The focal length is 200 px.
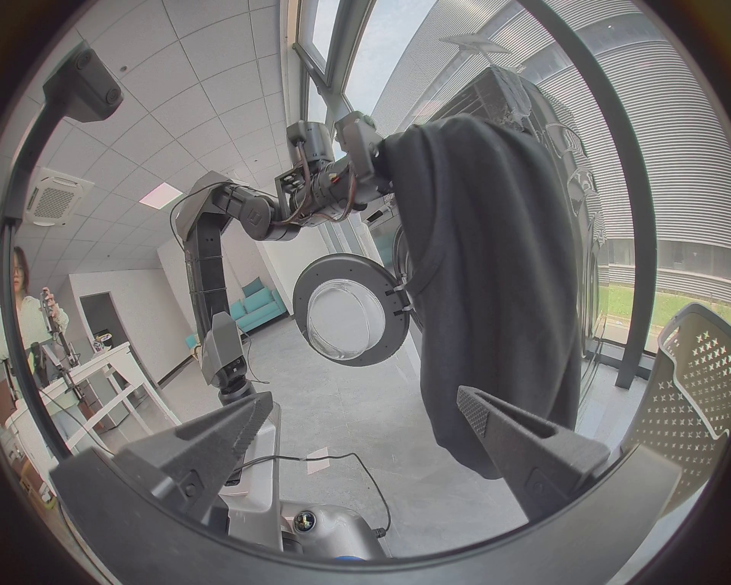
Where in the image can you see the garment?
[488,290]

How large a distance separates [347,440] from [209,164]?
4.18m

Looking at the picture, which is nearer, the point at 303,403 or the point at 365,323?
the point at 365,323

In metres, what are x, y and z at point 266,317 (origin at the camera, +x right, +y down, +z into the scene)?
(-2.174, 0.533, 4.049)

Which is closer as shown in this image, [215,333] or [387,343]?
[215,333]

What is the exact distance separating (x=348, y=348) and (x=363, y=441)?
39.4cm

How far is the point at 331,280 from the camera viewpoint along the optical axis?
0.69 meters

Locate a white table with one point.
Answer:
(105, 363)

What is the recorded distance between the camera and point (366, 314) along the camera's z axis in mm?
697

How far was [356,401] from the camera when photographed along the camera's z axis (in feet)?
3.07

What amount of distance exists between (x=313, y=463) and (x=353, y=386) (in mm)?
474

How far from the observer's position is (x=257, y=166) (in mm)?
3296

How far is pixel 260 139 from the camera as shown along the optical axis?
2576 mm

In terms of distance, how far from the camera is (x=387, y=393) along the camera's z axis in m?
0.91

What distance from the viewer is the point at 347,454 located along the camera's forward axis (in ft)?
2.12

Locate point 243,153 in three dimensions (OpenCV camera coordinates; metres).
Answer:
(-2.149, -2.468, 2.699)

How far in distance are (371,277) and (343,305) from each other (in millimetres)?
149

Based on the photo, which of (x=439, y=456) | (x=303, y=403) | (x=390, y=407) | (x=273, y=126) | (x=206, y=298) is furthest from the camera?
(x=273, y=126)

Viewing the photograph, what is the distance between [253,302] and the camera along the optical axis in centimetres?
421.8
